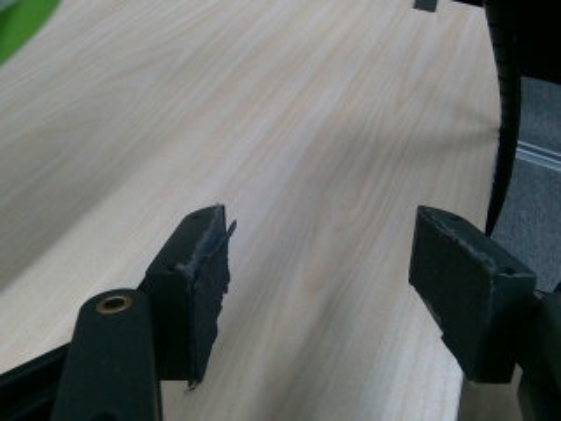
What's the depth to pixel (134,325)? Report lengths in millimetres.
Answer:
It's 63 mm away.
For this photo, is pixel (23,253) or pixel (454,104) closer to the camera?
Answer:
That's pixel (23,253).
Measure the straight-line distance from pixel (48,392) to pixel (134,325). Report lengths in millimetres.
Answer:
That's roughly 18 mm.
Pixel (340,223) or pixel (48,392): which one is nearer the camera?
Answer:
I'd say pixel (48,392).
